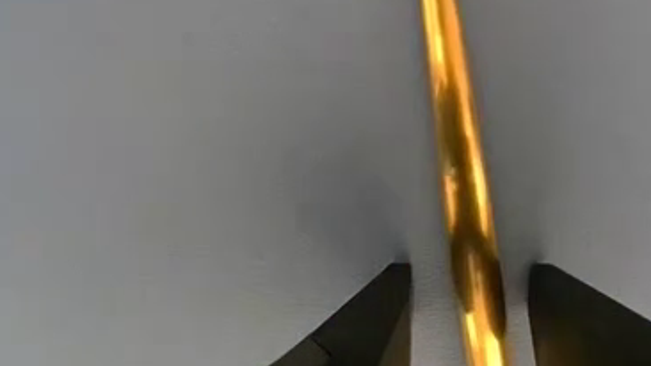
Query: What depth does the camera see pixel (646, 194) at?
Result: 3.7 inches
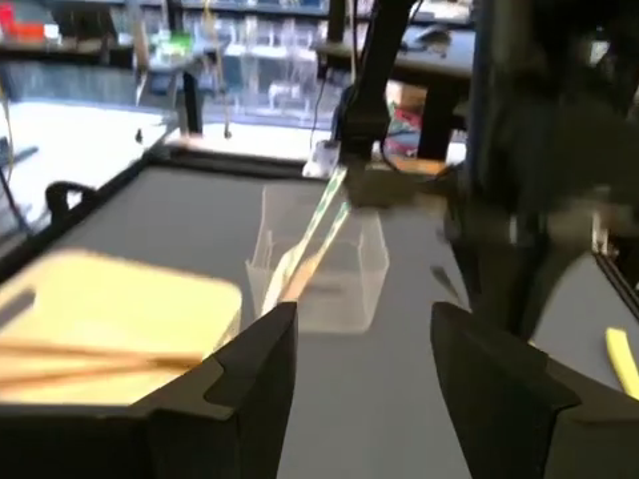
Query: What depth does the camera see pixel (421, 405) at?
Result: 14.8 inches
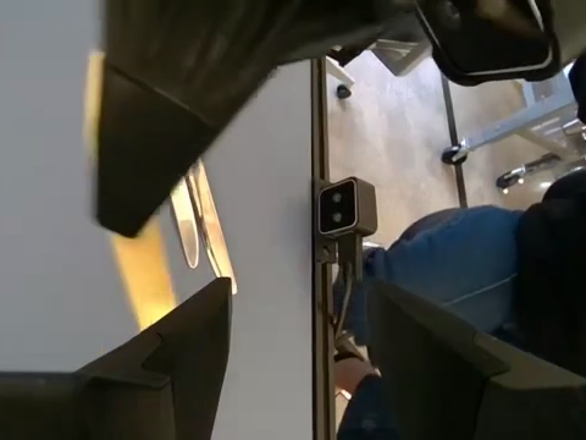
Query: What depth does the camera see pixel (303, 87) at?
Result: 16.1 inches
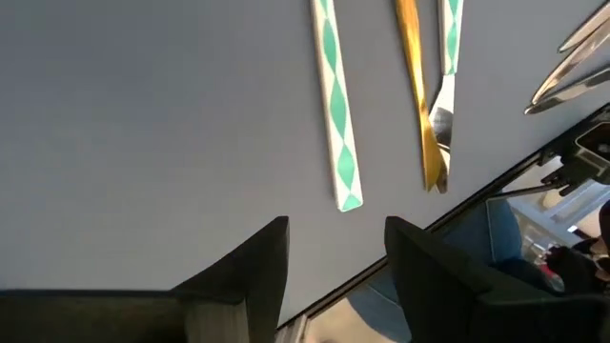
Query: What depth does the camera see pixel (366, 79) at?
Result: 6.2 inches
